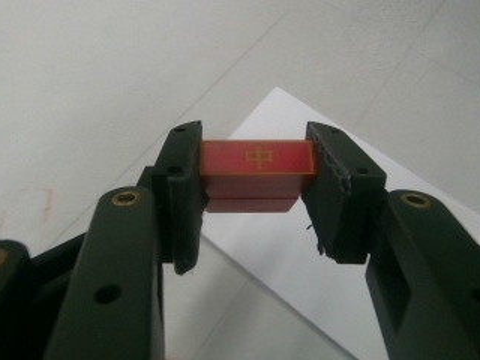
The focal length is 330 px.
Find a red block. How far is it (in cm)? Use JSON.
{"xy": [258, 173], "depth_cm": 8.2}
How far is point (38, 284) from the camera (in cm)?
6.4
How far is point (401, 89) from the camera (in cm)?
22.7
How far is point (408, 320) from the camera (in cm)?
6.2
